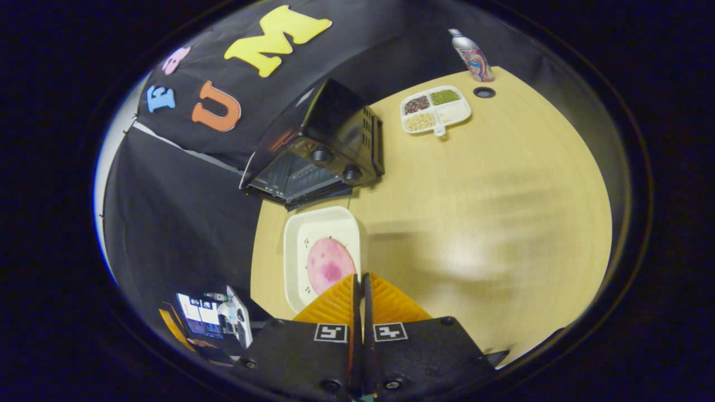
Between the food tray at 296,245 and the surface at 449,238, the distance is 0.219 metres.
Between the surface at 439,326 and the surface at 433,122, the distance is 0.376 metres.
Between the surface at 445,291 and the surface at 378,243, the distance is 0.151 metres.
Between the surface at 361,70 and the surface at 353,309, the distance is 0.632 metres.
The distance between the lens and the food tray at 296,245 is 0.228 metres.
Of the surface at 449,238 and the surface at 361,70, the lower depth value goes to the surface at 449,238.
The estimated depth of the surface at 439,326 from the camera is 0.057 metres.
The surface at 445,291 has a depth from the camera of 0.207 metres.
